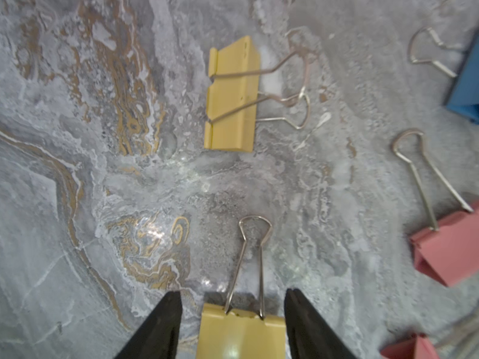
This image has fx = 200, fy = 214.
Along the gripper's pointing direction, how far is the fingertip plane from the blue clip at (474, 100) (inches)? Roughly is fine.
2 in from the fingertips.
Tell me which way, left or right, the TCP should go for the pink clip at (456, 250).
The pink clip at (456, 250)? right.
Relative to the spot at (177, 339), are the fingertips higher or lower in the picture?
The fingertips are higher in the picture.
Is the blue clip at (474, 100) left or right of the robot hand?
Hmm, right.
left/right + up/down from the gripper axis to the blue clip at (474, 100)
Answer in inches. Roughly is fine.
Go 5 in right and 3 in up.
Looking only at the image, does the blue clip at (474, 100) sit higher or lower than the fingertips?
In the image, the blue clip at (474, 100) appears higher than the fingertips.
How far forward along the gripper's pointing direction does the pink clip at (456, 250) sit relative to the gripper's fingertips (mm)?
Estimated 22 mm.
